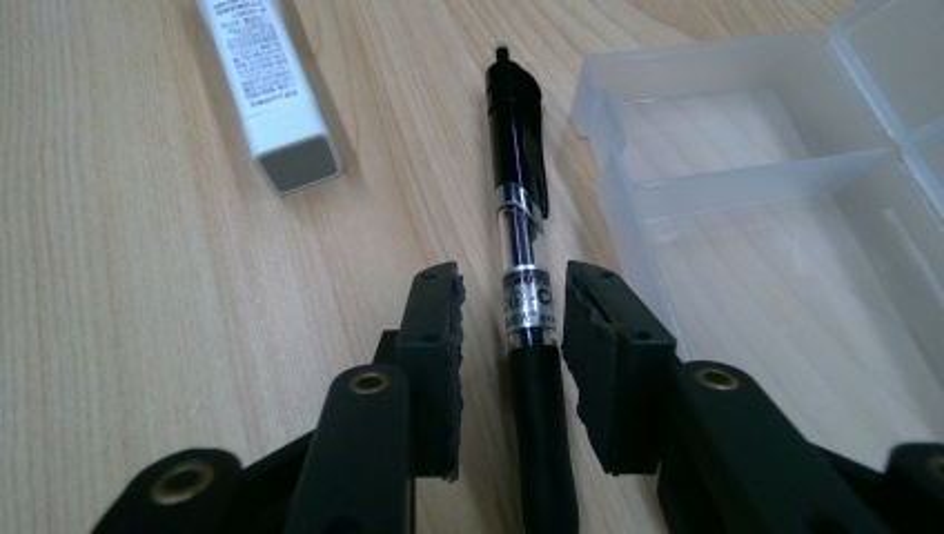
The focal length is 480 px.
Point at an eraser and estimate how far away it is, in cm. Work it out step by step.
Location: (292, 150)
Edge pixels: (233, 100), (303, 76)
Apparent size = √((303 − 233)² + (100 − 76)²) = 74 px
Real size ≈ 1.8 cm
Depth = focal length × real size ÷ apparent size = 480 × 1.8 ÷ 74 = 11.7 cm
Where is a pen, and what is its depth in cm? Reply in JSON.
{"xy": [548, 495], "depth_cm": 8.5}
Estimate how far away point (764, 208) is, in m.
0.136
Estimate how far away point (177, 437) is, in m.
0.108
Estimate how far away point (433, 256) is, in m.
0.128
